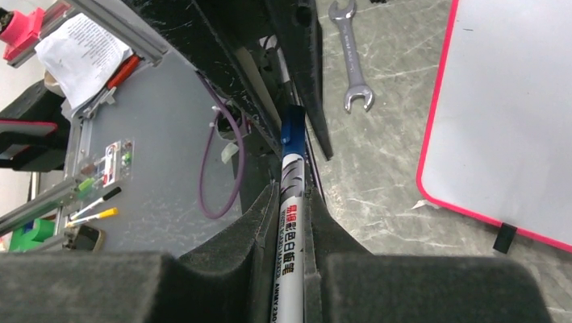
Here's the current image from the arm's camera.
Q: How far away from the viewer does the point at (400, 63) sit? Use cm.
A: 48
Q: Okay, the point at (405, 207) versus the point at (132, 258): which one's closer to the camera?
A: point at (132, 258)
Q: Report the depth value at the point at (56, 22). Use cm.
A: 115
Q: How much larger is the depth of the point at (15, 52) than that of the point at (544, 2)? Use cm.
A: 92
Q: What's the camera depth reading for the point at (261, 171)? Use cm.
A: 53
